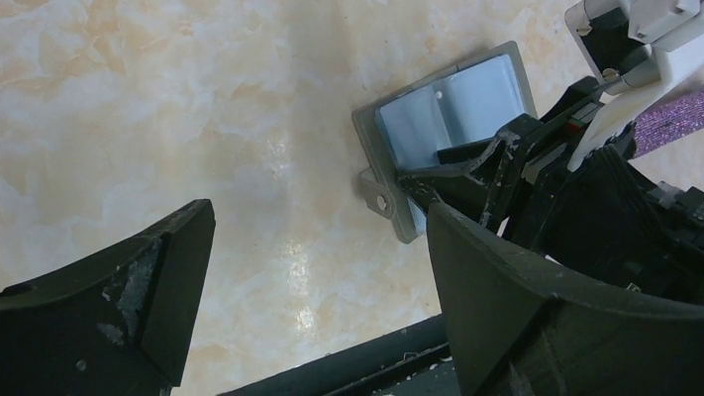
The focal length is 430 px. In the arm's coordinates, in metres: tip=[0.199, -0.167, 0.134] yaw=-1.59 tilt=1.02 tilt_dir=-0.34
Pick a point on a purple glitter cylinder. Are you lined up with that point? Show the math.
Purple glitter cylinder: at (669, 121)
Going straight down, the gripper lands at: (224, 204)
Offset right in the image ≈ 0.435 m
Offset up in the image ≈ 0.077 m
Image right, in the arm's axes = (cos(yaw), sin(yaw)) = (cos(-1.59), sin(-1.59)) = (-0.019, -1.000)
Image up, in the arm's axes = (-sin(yaw), cos(yaw)) = (1.000, -0.019)
Move = offset right × image right + offset up × image up = 0.435 × (-0.019, -1.000) + 0.077 × (1.000, -0.019) = (0.069, -0.436) m
Goal = tip + move = (0.199, -0.167) + (0.069, -0.436) = (0.268, -0.603) m
Distance to move = √(0.069² + (-0.436)²) = 0.441 m
Lined up (within 0.02 m)? 0.441 ≥ 0.02, so no
